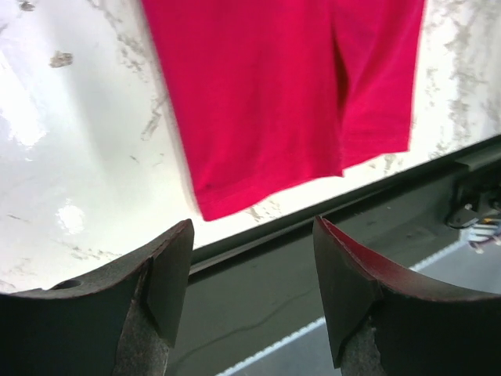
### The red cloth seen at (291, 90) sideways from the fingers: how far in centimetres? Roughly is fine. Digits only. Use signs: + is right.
3

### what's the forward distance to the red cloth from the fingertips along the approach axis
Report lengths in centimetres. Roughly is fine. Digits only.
11

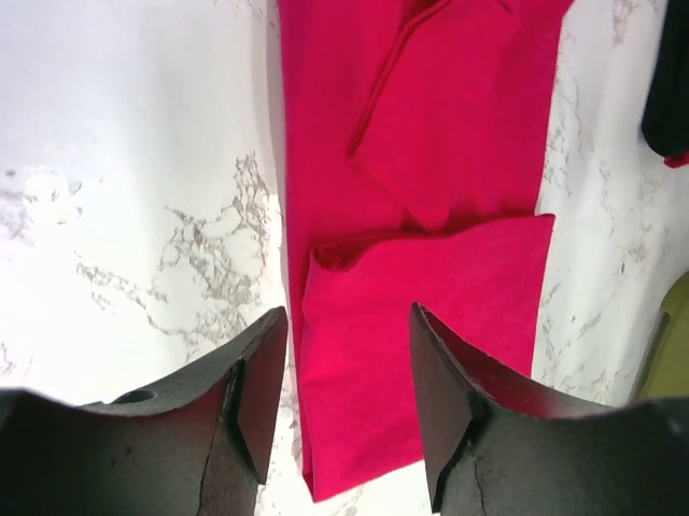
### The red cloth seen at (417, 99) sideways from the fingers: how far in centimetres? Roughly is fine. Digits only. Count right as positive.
4

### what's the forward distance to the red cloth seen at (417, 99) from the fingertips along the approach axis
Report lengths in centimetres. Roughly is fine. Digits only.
16

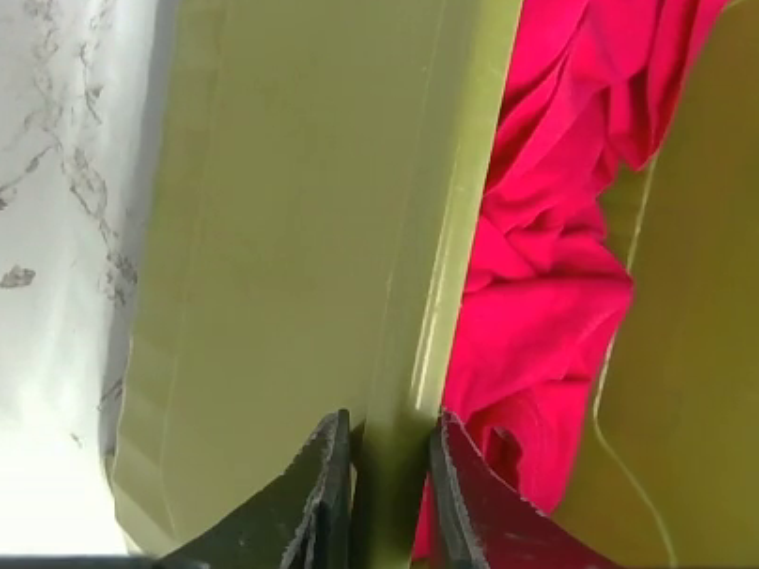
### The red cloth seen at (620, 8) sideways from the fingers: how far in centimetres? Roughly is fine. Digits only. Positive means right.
10

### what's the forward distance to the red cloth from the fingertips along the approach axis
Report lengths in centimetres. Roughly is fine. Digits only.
24

